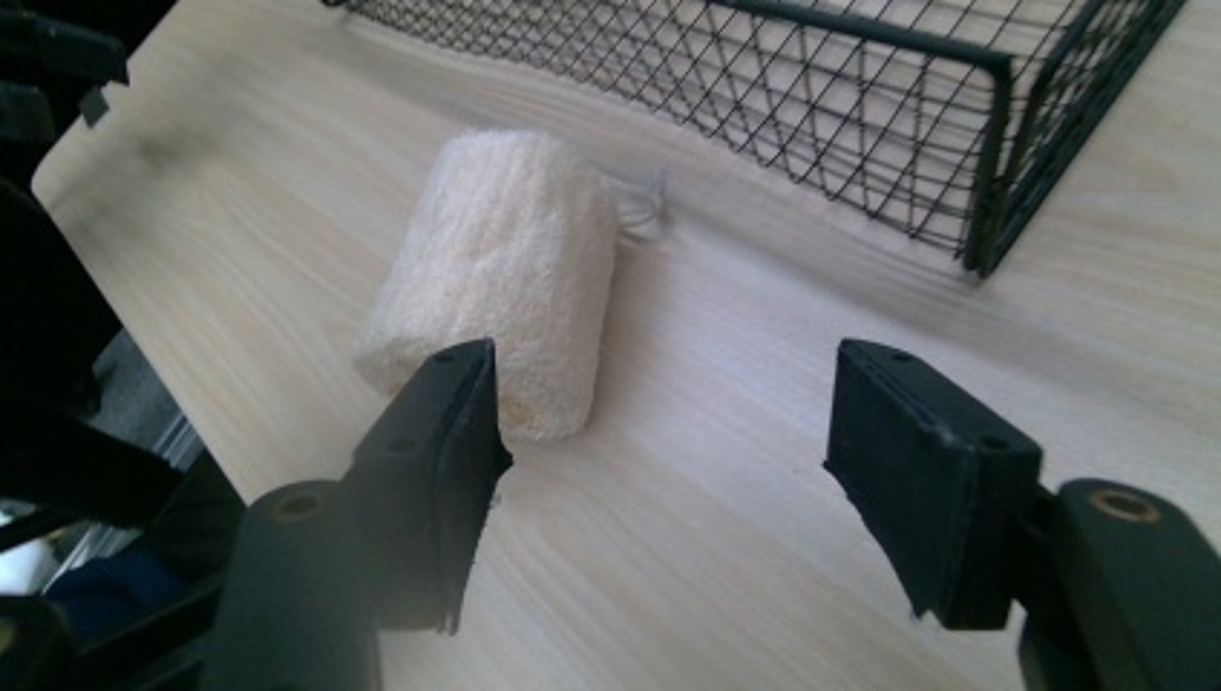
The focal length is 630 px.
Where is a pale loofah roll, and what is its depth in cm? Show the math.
Position in the image: (502, 269)
Opposite edges: (405, 244), (602, 311)
Size in pixels = sqrt((602 - 405)**2 + (311 - 244)**2) = 208 px
Physical size ~ 5.7 cm
Depth = focal length * physical size / size in pixels = 630 * 5.7 / 208 = 17.3 cm
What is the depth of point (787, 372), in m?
0.176
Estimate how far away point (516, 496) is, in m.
0.195
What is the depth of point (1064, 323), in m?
0.153
